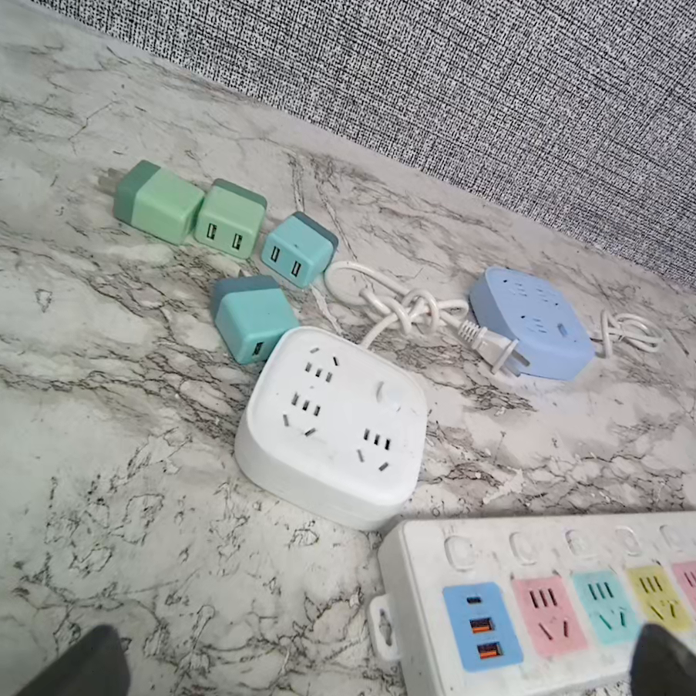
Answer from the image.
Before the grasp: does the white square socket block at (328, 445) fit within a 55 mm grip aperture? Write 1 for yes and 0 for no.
0
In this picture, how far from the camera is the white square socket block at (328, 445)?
Around 255 mm
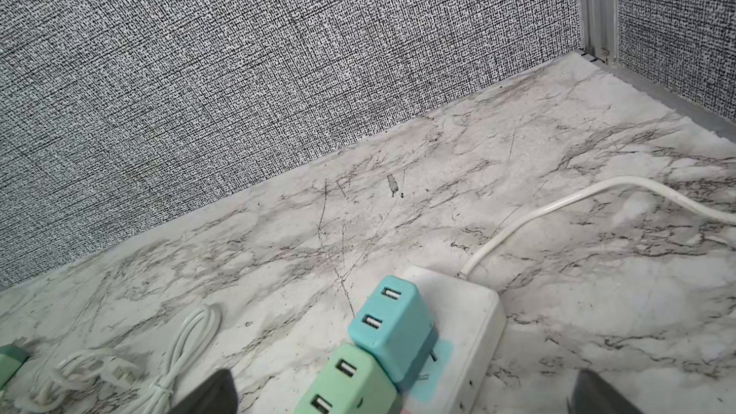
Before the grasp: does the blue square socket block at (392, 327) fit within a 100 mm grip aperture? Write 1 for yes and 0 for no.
1
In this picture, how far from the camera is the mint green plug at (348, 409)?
Around 157 mm
